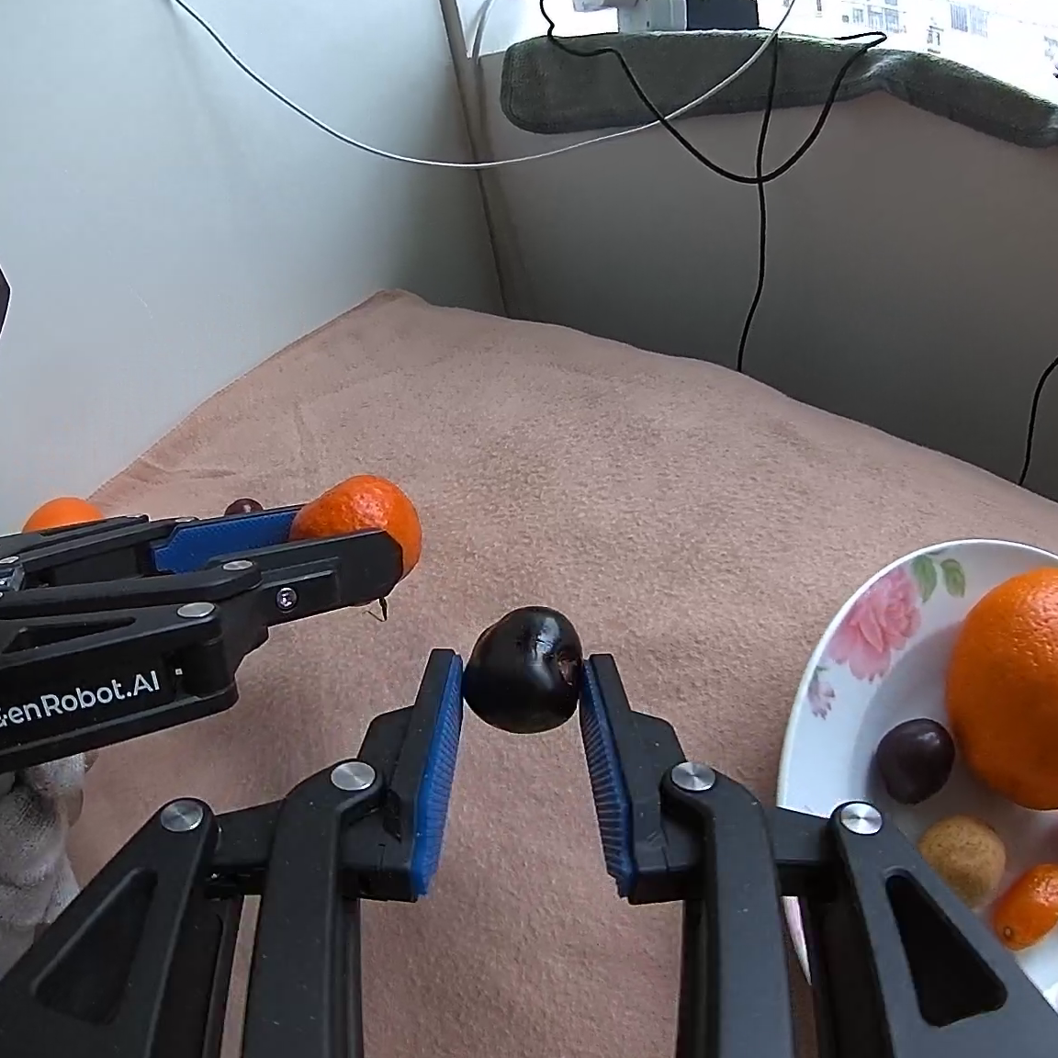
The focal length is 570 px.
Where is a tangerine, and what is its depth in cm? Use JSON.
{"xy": [365, 503], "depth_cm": 15.3}
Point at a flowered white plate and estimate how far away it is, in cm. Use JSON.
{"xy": [875, 673], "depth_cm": 14.0}
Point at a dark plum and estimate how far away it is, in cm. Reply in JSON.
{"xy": [916, 751], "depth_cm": 11.8}
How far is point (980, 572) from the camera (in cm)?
14.5
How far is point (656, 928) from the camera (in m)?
0.121
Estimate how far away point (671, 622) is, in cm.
18.7
